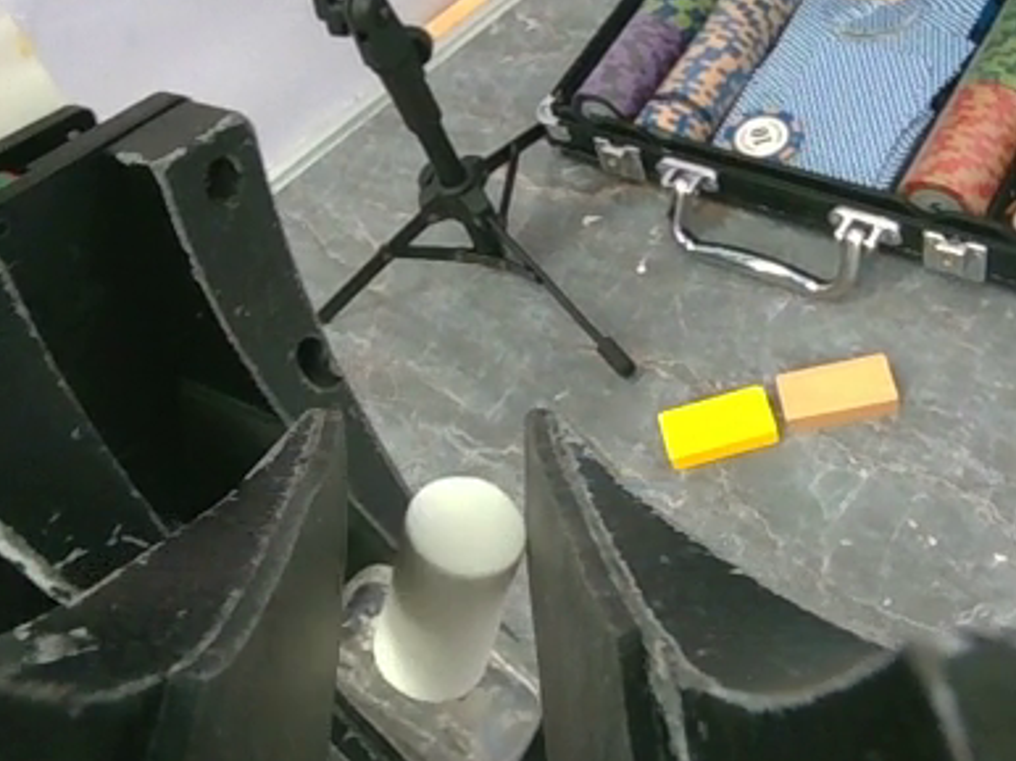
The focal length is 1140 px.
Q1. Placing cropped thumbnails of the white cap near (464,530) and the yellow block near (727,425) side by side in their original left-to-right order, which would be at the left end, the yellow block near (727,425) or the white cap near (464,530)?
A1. the white cap

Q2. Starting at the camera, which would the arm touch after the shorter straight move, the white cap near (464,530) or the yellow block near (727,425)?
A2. the white cap

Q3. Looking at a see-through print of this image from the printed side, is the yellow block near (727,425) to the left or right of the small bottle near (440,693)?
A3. right

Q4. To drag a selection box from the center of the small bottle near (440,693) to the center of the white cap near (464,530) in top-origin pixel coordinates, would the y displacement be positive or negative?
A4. negative

